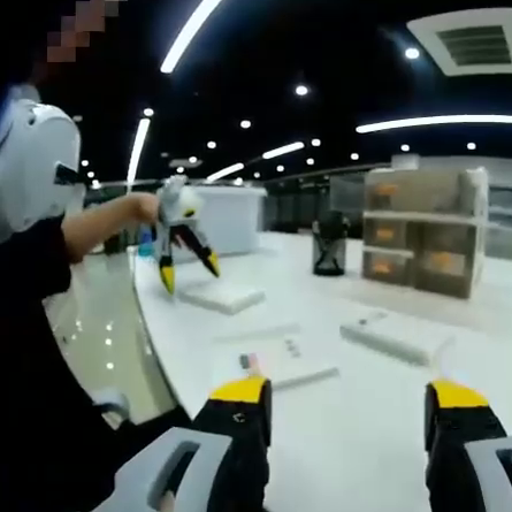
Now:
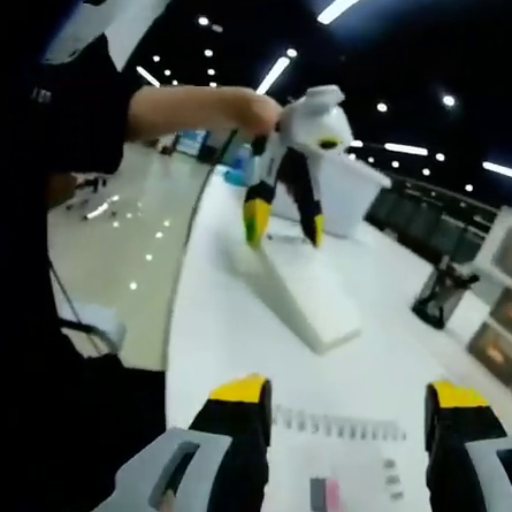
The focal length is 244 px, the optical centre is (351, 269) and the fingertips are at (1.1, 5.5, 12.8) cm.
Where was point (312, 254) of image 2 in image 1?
[219, 283]
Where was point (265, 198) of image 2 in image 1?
[168, 265]
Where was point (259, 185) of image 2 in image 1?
[162, 259]
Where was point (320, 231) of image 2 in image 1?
[217, 265]
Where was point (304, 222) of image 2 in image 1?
[205, 263]
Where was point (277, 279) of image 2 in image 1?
[207, 302]
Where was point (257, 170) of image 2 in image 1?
[157, 251]
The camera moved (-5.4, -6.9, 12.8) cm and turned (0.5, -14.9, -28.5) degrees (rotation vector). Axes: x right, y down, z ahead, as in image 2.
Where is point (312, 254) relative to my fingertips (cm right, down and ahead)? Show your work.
Same point in image 1: (219, 283)
Lens distortion: too large to triangulate
Depth by eye: about 30.1 cm
Right of the camera = (x - centre x) * depth / focal length = (312 - 351) * 30.1 / 244 = -4.8 cm
Down from the camera = (y - centre y) * depth / focal length = (254 - 269) * 30.1 / 244 = -1.9 cm
From the fingertips = (right, down, depth) - fingertips = (-4.8, -1.9, 30.1) - (1.1, 5.5, 12.8) = (-5.9, -7.4, 17.3) cm
Would the fingertips close on that exact spot? no
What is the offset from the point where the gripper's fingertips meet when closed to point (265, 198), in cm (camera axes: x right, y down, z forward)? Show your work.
Same point in image 1: (168, 265)
Lens distortion: too large to triangulate
Depth by eye: about 23.2 cm
Right of the camera: about -8.9 cm
Down from the camera: about -7.3 cm
From the fingertips = (right, down, depth) - fingertips = (-8.9, -7.3, 23.2) - (1.1, 5.5, 12.8) = (-10.0, -12.8, 10.4) cm
Would the fingertips close on that exact spot? no
